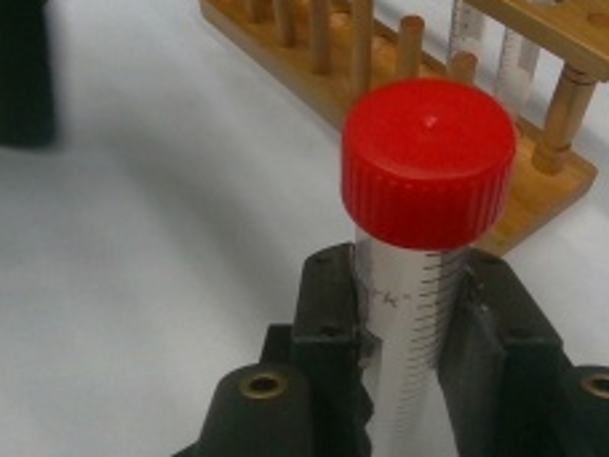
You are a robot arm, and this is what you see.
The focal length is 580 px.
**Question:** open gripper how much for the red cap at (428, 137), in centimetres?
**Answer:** Measured across, the red cap at (428, 137) comes to 1.6 centimetres.

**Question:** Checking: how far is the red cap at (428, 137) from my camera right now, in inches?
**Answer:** Seen from the camera, the red cap at (428, 137) lies at a depth of 2.2 inches.

